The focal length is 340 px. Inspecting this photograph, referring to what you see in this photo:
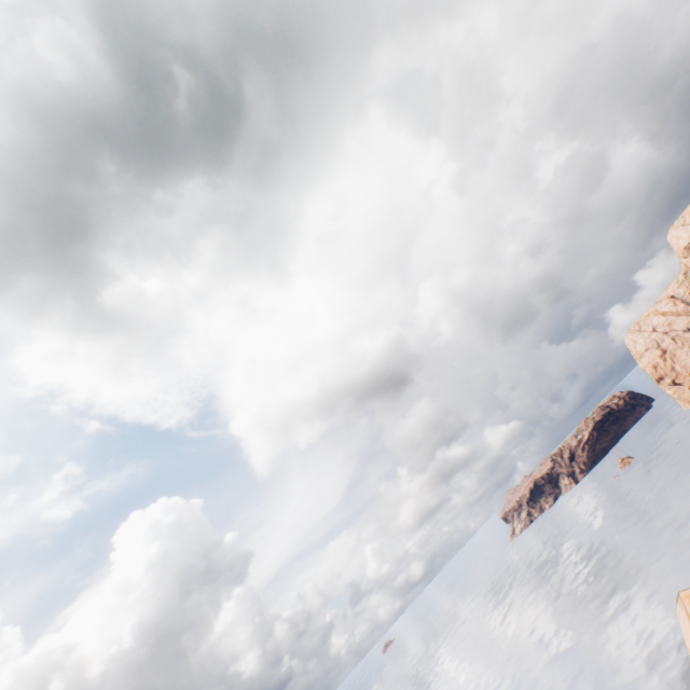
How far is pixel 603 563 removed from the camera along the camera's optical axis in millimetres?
77688

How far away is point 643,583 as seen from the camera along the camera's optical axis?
59.5 m

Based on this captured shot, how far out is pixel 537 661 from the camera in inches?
2702

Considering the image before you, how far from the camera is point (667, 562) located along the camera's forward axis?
58344mm

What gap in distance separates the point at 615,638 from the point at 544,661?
62.6 ft

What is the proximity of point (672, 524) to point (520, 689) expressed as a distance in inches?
1691

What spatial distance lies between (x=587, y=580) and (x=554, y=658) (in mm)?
21041

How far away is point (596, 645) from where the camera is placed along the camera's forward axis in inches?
2244

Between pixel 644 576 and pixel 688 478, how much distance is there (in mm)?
28944

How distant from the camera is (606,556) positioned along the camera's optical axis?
7881 cm

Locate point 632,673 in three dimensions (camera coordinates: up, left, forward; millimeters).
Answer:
(-43861, -38387, 46094)

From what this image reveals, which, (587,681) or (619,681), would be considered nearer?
(619,681)

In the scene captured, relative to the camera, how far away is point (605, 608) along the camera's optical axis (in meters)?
63.1

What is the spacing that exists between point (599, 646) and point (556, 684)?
10.0m

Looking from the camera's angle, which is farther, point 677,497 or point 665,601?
point 677,497

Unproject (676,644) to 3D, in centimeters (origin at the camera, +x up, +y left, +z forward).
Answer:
(-3799, -4210, 4381)

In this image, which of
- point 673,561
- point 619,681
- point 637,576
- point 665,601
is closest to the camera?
point 619,681

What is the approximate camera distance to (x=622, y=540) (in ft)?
257

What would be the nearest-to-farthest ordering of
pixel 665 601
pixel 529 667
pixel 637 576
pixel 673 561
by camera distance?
pixel 665 601
pixel 673 561
pixel 637 576
pixel 529 667

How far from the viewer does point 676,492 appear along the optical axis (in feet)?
246

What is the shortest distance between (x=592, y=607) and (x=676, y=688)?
32.3m

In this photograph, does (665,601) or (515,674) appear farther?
(515,674)

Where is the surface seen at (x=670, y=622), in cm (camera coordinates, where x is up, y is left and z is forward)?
(-3822, -4475, 4750)
